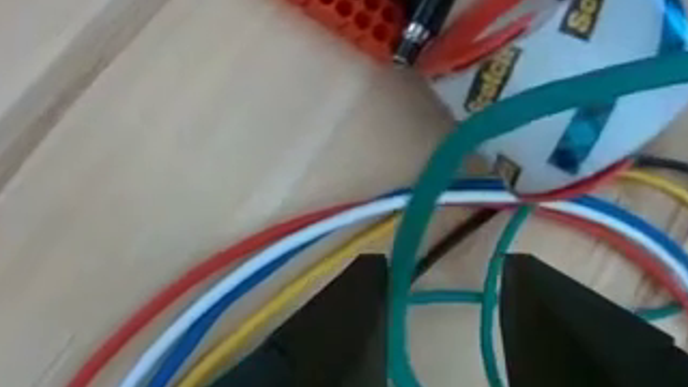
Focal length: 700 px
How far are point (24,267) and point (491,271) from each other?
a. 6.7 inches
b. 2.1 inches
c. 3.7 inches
a
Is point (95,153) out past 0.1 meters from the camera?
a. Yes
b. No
a
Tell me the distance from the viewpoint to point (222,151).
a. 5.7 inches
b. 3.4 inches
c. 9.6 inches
c
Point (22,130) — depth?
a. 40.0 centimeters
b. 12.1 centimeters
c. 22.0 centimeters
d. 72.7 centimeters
c
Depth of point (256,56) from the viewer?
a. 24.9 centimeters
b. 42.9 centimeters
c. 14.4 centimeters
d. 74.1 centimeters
a
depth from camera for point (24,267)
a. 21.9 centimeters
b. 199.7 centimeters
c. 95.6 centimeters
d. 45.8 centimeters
a
